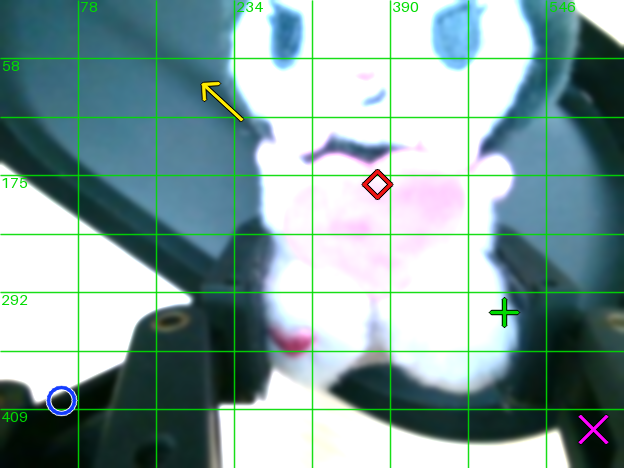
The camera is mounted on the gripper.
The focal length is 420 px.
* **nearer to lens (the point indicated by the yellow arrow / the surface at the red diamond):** surface at the red diamond
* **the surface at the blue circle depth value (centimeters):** 7
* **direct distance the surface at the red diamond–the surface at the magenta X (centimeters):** 5
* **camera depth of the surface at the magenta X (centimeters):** 6
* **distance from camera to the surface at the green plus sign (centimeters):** 7
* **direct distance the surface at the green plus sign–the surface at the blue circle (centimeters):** 7
